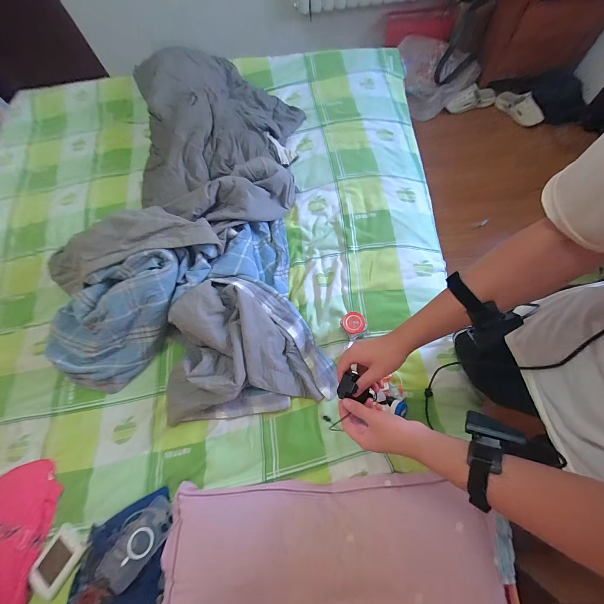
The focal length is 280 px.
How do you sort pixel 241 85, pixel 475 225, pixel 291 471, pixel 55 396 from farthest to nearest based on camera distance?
pixel 475 225
pixel 241 85
pixel 55 396
pixel 291 471

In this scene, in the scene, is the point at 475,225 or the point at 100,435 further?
the point at 475,225

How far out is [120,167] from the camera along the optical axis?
1152 mm

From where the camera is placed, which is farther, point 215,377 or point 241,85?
point 241,85

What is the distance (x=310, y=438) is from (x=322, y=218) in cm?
71.4

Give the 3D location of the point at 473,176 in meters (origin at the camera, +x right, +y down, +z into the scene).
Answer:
(0.995, -0.724, 1.642)

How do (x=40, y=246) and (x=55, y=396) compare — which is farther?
(x=40, y=246)

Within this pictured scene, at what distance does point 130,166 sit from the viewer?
1.159 m

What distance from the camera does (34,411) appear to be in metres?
0.825

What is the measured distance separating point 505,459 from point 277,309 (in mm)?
591

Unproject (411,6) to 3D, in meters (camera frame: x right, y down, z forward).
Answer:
(0.595, -1.609, 1.547)

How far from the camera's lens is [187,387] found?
75.0 centimetres

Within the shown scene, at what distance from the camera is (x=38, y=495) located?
29.03 inches

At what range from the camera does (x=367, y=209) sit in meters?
1.005

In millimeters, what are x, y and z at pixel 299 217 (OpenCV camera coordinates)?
(-9, -305, 1028)

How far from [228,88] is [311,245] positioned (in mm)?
758

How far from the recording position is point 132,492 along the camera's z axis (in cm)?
72.5

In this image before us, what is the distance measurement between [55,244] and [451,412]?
1.423 metres

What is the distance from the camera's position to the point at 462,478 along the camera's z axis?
0.356m

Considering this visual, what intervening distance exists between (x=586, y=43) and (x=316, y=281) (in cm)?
207.6

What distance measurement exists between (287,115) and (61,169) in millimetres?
951

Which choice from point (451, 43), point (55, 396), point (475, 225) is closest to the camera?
point (55, 396)

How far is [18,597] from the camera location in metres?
0.639
